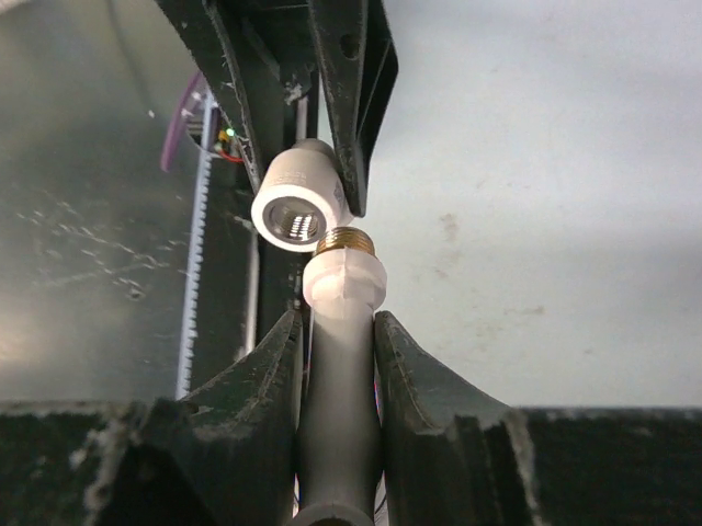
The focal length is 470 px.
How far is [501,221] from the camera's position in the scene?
58.7 centimetres

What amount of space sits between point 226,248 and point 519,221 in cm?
35.8

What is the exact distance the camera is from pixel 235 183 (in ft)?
1.89

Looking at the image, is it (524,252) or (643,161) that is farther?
(643,161)

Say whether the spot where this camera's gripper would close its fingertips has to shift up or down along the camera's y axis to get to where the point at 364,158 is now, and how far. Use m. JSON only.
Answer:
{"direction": "up", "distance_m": 0.068}

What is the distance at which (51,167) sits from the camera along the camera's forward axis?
1.873 feet

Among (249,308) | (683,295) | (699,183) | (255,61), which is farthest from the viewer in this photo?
(699,183)

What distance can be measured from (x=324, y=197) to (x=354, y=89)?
0.144 feet

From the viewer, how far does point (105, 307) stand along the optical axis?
530 millimetres

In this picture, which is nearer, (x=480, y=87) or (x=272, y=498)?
(x=272, y=498)

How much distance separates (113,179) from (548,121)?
1.845 feet

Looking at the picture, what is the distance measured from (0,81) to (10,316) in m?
0.31

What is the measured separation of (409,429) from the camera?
2.45 inches

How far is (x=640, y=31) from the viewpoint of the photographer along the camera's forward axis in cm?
67.3

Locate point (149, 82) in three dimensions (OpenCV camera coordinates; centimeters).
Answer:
(-26.3, -23.6, 60.7)

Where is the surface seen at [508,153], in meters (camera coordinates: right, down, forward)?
(0.202, -0.141, 0.612)

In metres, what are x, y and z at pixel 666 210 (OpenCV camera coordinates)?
(0.400, -0.066, 0.603)

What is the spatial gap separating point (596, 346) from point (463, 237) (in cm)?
19.9

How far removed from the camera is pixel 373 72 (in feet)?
0.68

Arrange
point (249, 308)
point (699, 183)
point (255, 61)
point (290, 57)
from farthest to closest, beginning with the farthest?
point (699, 183), point (249, 308), point (290, 57), point (255, 61)

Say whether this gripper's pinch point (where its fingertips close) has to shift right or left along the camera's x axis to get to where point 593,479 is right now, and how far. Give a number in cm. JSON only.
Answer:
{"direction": "right", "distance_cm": 2.0}

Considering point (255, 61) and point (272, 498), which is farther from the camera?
point (255, 61)

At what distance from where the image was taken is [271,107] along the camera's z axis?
0.740 feet

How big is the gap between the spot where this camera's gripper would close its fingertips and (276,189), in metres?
0.07

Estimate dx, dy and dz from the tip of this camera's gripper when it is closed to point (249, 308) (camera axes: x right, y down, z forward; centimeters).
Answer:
(-11.2, 3.4, 39.0)

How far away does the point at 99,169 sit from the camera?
0.57m

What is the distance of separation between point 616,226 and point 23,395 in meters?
0.72
